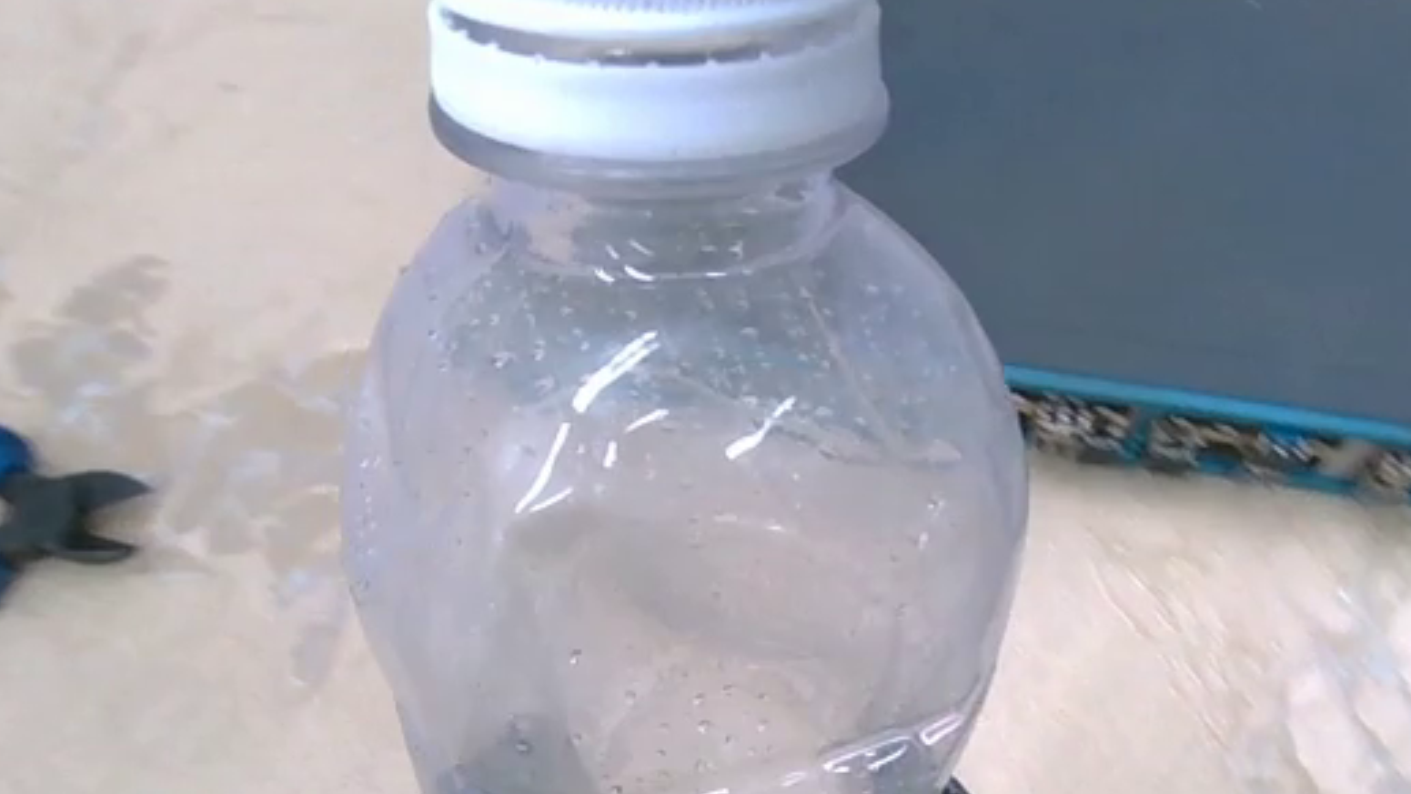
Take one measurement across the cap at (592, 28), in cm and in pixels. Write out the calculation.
Actual span ≈ 2.8 cm
Endpoints: (432, 28), (877, 28)
Apparent span = 877 - 432 = 445 px
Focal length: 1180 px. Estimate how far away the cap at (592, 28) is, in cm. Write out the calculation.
Depth = focal length * actual span / apparent span = 1180 * 2.8 / 445 = 7.4 cm
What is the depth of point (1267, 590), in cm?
37.5
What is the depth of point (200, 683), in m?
0.347
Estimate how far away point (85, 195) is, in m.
0.414
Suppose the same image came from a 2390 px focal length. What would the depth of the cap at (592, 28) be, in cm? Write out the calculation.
Depth = focal length * actual span / apparent span = 2390 * 2.8 / 445 = 15.0 cm
